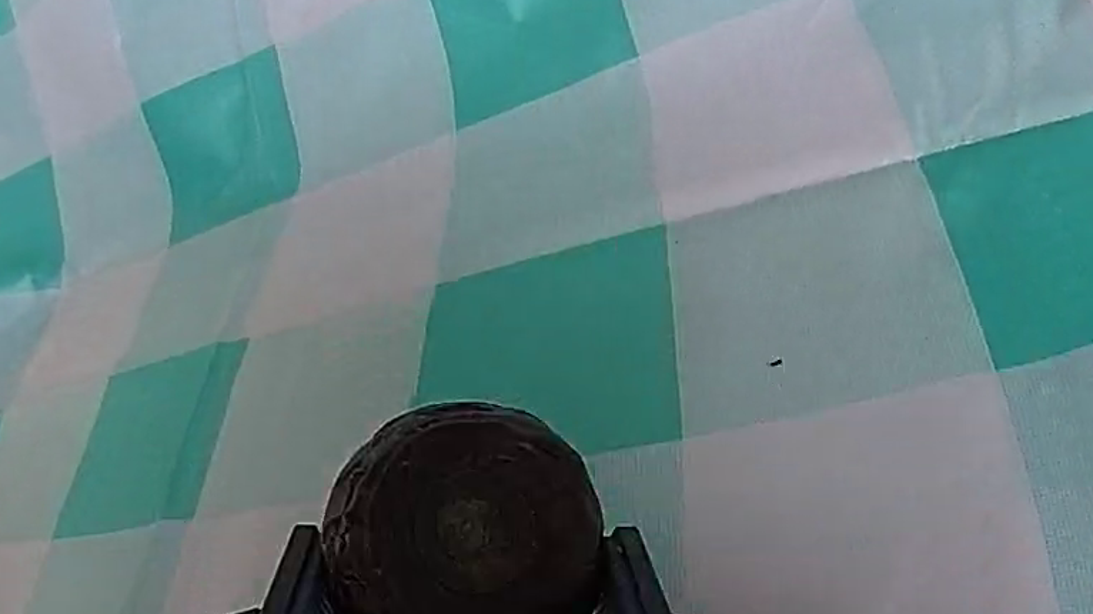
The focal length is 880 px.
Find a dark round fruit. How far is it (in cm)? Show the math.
Location: (461, 521)
Opposite edges: (323, 546), (600, 559)
Size in pixels = sqrt((600 - 323)**2 + (559 - 546)**2) = 277 px
Actual size ~ 3.6 cm
Distance = focal length * actual size / size in pixels = 880 * 3.6 / 277 = 11.4 cm
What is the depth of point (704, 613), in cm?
13.0
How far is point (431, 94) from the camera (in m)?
0.253
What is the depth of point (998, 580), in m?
0.109
